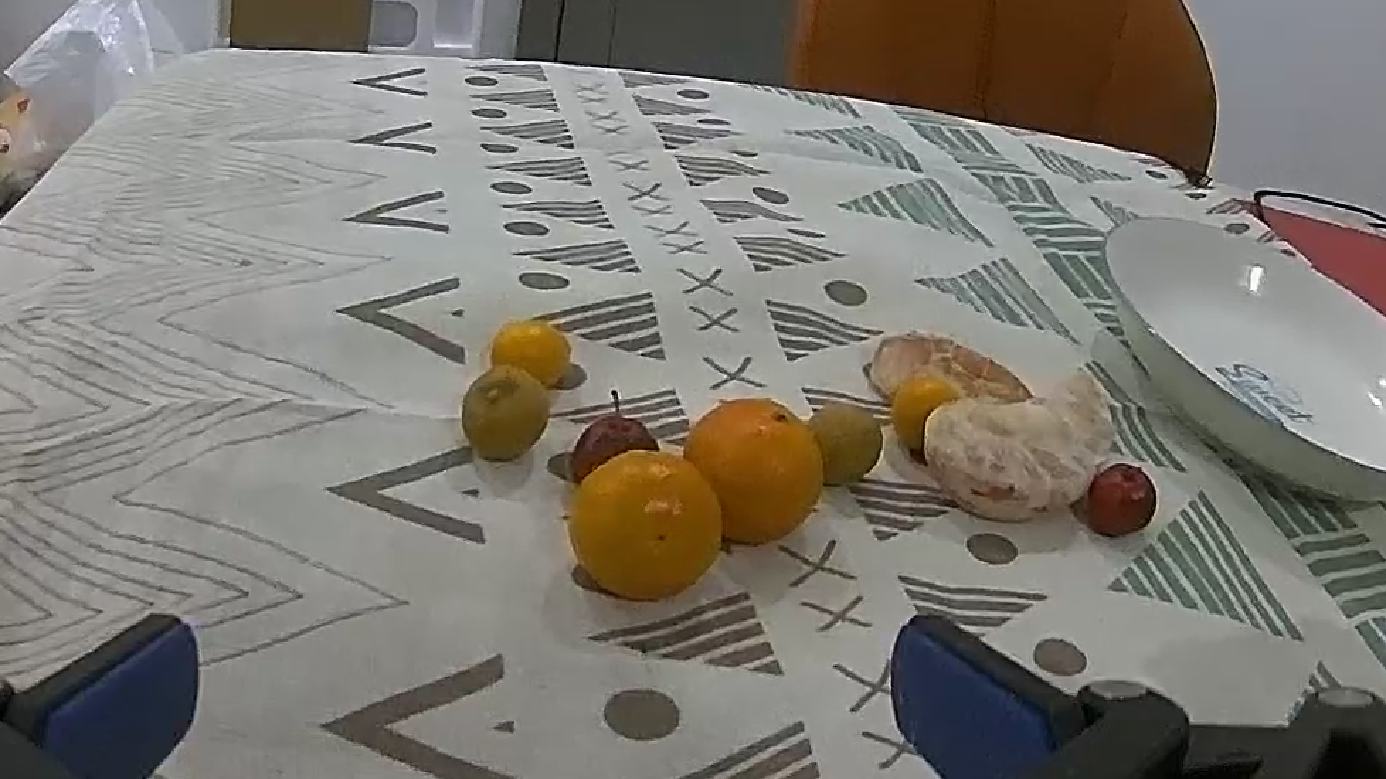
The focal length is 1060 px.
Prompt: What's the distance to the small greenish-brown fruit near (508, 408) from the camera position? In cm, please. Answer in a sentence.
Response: The z-distance from the camera to the small greenish-brown fruit near (508, 408) is 31 cm.

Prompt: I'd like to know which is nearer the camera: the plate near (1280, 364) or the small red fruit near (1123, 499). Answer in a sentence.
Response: Of the plate near (1280, 364) and the small red fruit near (1123, 499), the camera is closer to the small red fruit.

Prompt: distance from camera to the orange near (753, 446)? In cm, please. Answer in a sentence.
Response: Measured from the camera, the orange near (753, 446) is 29 cm away.

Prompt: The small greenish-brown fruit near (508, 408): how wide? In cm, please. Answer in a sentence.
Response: The span of the small greenish-brown fruit near (508, 408) from edge to edge is 3 cm.

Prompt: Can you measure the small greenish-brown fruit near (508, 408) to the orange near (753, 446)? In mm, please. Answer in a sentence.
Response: A straight line from the small greenish-brown fruit near (508, 408) to the orange near (753, 446) would be 72 mm long.

